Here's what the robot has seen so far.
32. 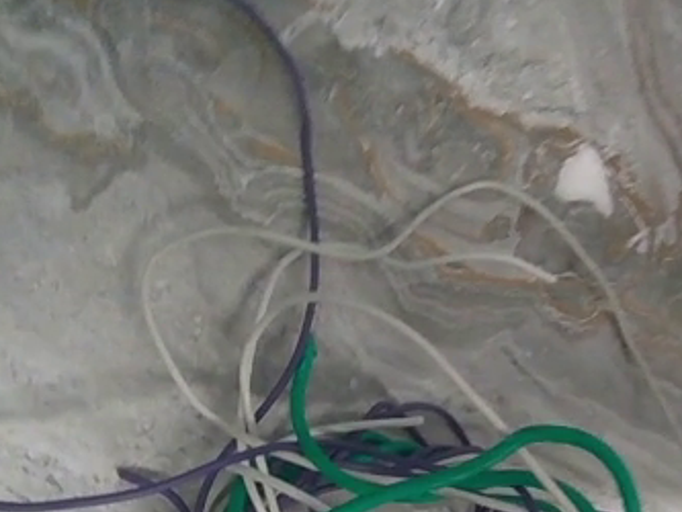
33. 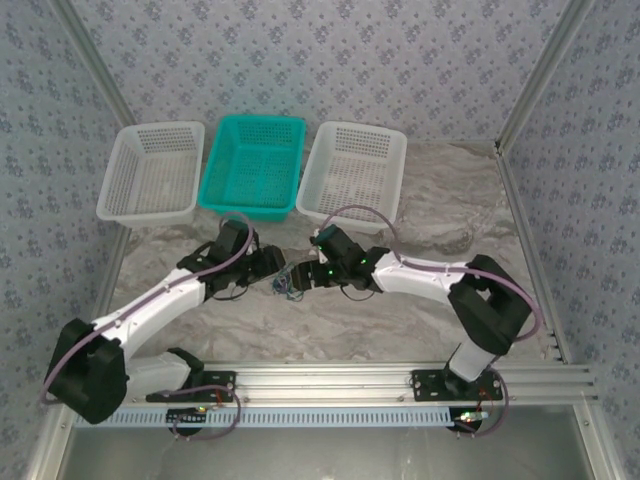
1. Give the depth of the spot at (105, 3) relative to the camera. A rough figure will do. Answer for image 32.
17 cm
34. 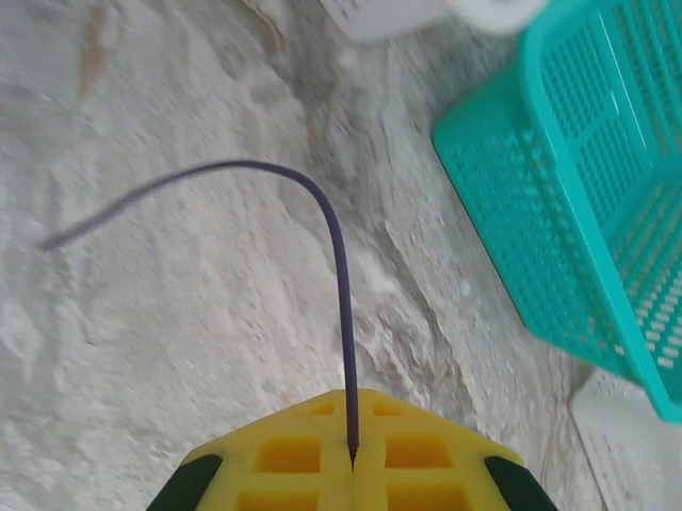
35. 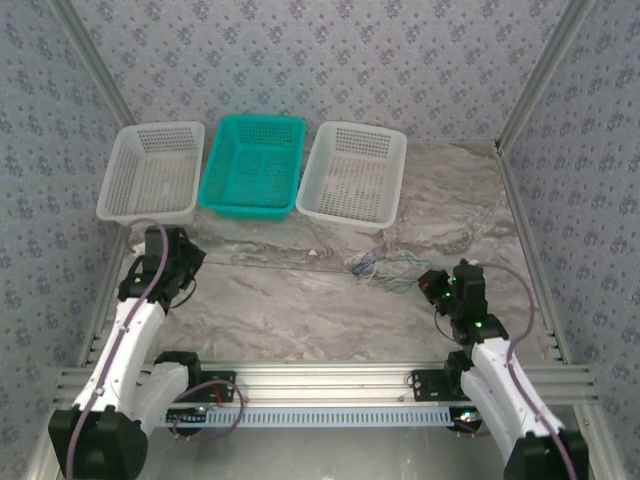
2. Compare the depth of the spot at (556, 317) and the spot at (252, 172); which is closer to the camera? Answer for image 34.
the spot at (252, 172)
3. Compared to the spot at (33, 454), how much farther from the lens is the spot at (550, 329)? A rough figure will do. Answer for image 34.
14 cm
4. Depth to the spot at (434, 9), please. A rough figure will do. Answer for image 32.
20 cm
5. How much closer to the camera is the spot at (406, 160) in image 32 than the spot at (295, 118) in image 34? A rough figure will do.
4 cm
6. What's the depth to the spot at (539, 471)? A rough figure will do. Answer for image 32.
18 cm
